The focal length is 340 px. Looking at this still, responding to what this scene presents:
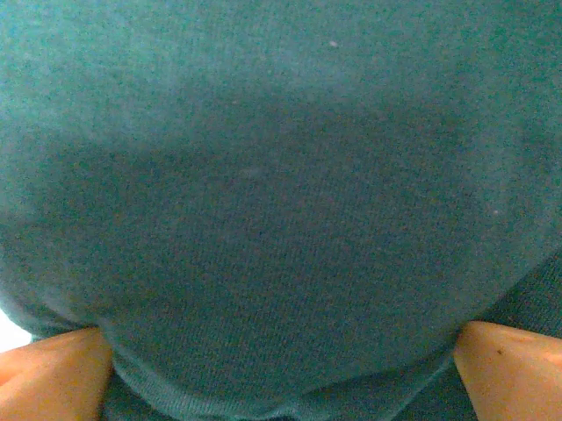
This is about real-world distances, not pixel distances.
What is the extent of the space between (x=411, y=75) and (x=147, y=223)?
0.065m

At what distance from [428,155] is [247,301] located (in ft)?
0.169

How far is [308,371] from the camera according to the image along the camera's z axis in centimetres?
8.2

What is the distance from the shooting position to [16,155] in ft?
0.238

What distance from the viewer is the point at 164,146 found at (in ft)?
0.238

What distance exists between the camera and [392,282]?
0.079 meters

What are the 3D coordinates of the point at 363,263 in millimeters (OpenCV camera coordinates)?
(18, 12, 77)

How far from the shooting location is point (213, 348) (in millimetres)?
80

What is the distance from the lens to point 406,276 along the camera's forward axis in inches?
3.09

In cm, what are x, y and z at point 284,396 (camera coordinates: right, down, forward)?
(0.0, 4.6, 8.3)

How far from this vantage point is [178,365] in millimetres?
81

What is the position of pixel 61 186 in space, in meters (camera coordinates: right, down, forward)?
(-0.048, -0.005, 0.074)

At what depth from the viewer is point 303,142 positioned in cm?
7.4

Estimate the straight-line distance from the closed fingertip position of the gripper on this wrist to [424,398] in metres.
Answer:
0.041

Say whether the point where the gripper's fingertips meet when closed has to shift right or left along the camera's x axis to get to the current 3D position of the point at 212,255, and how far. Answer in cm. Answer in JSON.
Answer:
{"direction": "left", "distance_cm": 1.7}

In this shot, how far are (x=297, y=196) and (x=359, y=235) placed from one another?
16mm

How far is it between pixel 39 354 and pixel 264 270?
0.170ft

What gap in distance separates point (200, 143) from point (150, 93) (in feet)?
0.047

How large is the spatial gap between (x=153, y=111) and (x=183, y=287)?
0.128 ft

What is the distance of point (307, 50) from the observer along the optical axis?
0.231 ft

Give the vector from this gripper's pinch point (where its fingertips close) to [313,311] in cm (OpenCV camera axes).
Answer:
(0.6, -1.2, -1.5)
